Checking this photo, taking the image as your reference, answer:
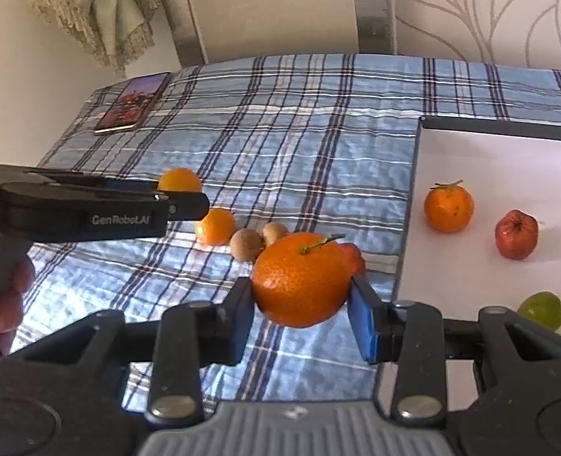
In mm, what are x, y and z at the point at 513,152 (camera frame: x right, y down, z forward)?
(219, -67, 347)

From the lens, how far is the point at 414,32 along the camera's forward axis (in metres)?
0.61

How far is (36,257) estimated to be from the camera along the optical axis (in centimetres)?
36.6

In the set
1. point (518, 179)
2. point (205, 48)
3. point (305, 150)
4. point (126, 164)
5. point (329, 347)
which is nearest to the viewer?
point (329, 347)

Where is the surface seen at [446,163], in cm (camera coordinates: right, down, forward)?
(15.4, -5.8, 36.4)

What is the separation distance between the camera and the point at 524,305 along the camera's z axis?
0.745ft

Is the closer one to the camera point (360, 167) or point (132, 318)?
point (132, 318)

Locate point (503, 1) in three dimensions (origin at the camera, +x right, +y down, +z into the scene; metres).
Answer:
(0.346, -0.344, 0.513)

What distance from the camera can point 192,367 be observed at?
0.07 meters

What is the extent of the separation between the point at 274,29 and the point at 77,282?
503 mm

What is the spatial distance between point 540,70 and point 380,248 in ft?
1.22

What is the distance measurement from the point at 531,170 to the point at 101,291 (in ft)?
1.29

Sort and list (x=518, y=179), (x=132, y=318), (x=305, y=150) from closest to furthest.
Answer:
1. (x=132, y=318)
2. (x=518, y=179)
3. (x=305, y=150)

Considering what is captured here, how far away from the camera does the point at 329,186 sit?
37.9 cm

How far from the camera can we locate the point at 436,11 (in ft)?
1.86

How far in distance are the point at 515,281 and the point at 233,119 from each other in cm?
36.6

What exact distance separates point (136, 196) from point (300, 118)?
1.036ft

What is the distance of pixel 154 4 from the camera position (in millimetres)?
613

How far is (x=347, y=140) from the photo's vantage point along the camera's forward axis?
1.396 feet

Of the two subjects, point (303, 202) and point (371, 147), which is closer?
point (303, 202)

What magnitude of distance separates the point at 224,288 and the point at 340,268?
0.19 m

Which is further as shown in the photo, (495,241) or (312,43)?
(312,43)

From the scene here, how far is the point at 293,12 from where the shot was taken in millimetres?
597
